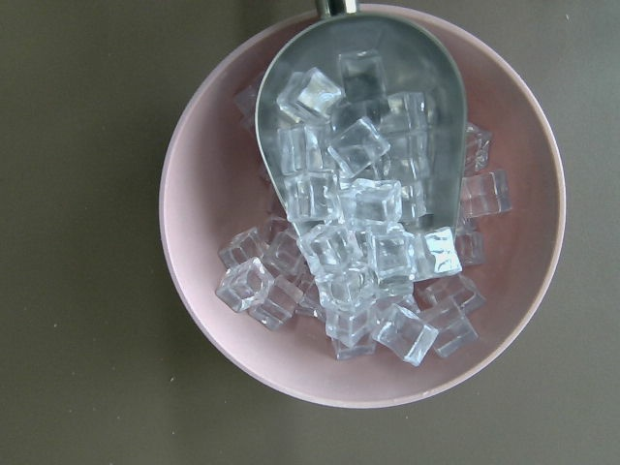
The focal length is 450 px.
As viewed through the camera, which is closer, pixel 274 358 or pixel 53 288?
pixel 274 358

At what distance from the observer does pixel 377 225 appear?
0.720 ft

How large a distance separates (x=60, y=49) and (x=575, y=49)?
1.165ft

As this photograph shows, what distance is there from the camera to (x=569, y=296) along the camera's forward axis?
0.316m

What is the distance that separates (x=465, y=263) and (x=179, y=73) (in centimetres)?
23.1

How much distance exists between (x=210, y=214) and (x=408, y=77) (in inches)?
5.31

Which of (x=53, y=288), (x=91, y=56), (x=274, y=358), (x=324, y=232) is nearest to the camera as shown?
(x=324, y=232)

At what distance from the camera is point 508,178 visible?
0.254m

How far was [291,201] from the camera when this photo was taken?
0.747 ft

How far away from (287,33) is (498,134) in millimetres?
126

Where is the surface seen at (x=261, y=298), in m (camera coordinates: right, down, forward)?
(-0.029, 0.039, 0.258)

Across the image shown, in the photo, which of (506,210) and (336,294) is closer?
(336,294)

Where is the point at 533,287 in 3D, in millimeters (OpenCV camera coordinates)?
(112, 28, 226)

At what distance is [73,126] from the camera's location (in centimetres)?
32.2

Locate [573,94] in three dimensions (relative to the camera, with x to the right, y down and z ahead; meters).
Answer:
(0.176, -0.092, 0.301)

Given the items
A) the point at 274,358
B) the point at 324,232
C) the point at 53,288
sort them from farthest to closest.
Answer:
1. the point at 53,288
2. the point at 274,358
3. the point at 324,232

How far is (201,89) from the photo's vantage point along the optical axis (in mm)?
217

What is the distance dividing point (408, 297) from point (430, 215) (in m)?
0.049

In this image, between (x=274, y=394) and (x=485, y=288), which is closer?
(x=485, y=288)

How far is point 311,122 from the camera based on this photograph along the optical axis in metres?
0.223

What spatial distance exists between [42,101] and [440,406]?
36.5 cm

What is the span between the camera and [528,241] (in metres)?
0.239

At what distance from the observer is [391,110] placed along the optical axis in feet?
0.729
